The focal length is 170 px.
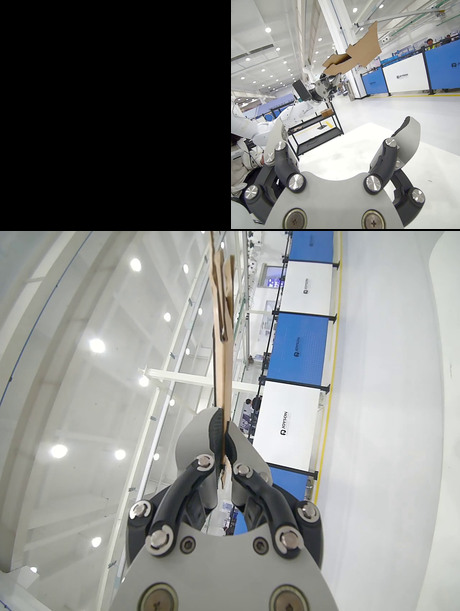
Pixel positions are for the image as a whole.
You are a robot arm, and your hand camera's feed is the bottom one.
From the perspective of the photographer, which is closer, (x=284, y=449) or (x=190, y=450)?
(x=190, y=450)

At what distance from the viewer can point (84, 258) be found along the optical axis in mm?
3267

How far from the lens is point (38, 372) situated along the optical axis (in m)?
3.060

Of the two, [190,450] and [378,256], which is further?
[378,256]

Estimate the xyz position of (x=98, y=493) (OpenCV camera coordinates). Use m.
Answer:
(-2.762, 1.487, 3.669)

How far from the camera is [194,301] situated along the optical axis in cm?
478.3

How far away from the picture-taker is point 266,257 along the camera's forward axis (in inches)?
212.50

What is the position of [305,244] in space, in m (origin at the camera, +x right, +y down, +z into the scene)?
(1.763, -3.920, 3.391)

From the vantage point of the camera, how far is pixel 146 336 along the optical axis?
13.776 ft

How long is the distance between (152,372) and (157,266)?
3.278 meters

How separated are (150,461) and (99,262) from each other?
15.522ft

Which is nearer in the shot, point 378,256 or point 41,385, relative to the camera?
point 378,256

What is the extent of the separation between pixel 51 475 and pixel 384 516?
15.833 ft

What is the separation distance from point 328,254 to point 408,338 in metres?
3.586

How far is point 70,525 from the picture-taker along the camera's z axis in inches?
124.20

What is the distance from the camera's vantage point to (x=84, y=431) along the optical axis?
3.428 metres

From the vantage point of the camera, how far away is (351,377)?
6.837 ft
